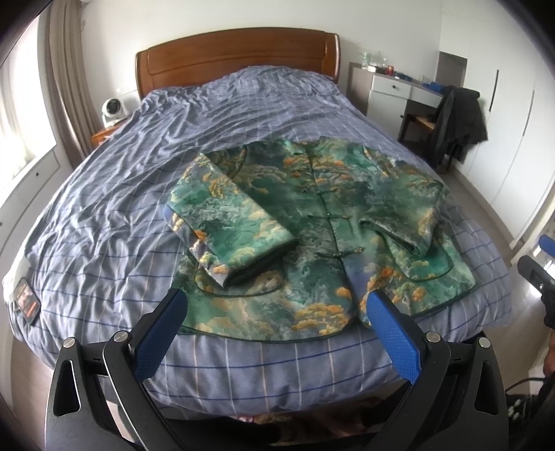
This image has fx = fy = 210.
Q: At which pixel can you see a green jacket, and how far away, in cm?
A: (x=312, y=222), 40.3 centimetres
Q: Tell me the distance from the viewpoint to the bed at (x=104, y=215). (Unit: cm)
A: The bed at (x=104, y=215) is at a depth of 46.8 centimetres.
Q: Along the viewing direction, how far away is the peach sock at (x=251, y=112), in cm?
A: I'd need a view that shows the peach sock, and this one doesn't.
